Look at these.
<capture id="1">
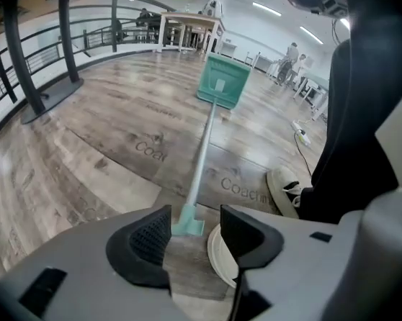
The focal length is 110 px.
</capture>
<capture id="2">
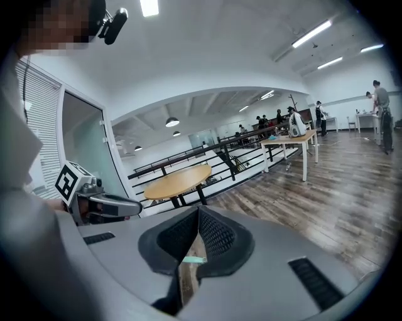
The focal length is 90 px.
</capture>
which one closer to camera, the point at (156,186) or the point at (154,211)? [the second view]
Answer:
The point at (156,186)
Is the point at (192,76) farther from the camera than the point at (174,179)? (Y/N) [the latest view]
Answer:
Y
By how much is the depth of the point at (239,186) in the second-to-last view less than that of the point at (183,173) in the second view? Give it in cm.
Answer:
114.7 cm
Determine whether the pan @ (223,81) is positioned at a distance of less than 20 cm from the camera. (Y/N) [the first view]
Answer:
N
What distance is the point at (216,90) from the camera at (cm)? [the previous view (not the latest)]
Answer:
About 53.3 cm
